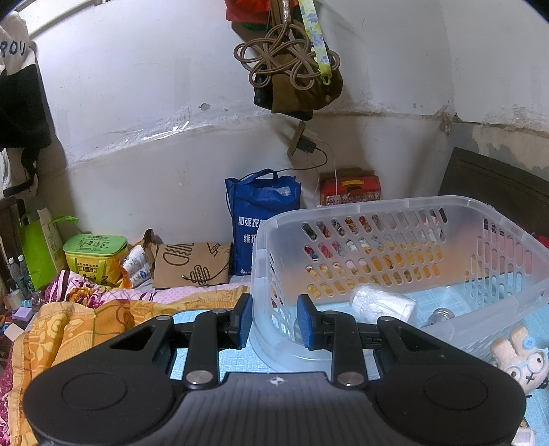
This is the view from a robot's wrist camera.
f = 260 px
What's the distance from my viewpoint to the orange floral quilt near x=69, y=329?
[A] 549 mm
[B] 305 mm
A
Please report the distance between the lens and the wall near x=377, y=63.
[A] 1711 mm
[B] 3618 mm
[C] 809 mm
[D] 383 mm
C
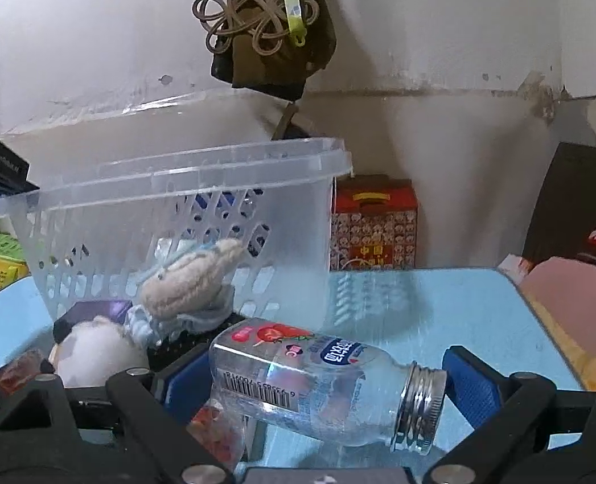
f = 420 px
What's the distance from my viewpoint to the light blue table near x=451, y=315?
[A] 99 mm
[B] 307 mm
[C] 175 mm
B
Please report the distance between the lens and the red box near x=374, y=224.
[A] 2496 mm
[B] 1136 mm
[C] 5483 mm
B
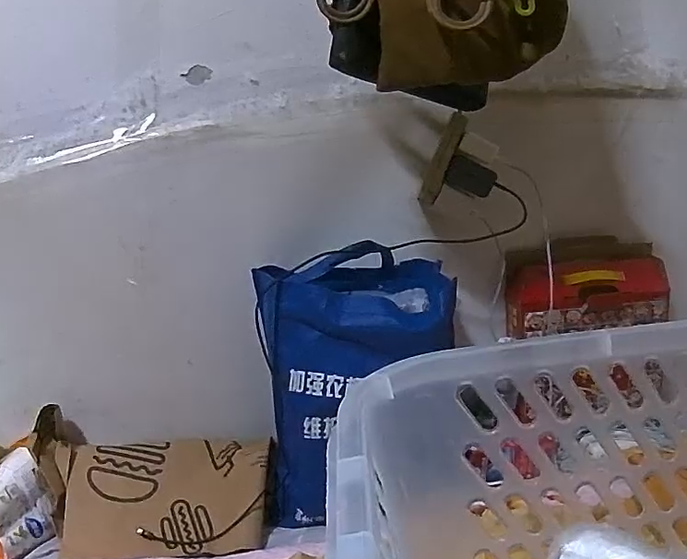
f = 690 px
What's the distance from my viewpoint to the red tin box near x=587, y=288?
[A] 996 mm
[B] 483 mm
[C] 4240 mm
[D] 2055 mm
A
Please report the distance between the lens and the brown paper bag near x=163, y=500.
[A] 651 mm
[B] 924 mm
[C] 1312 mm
B
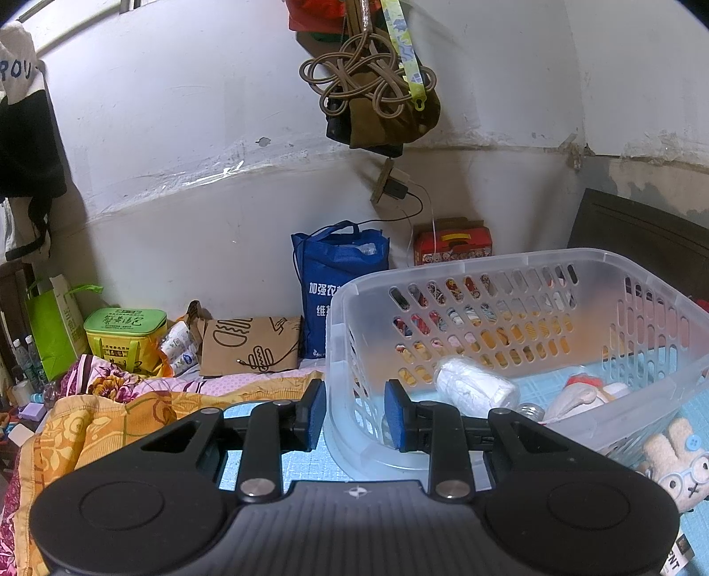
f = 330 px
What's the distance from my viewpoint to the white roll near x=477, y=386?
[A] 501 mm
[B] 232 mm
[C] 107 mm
B
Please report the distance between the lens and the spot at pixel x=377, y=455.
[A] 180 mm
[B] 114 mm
B
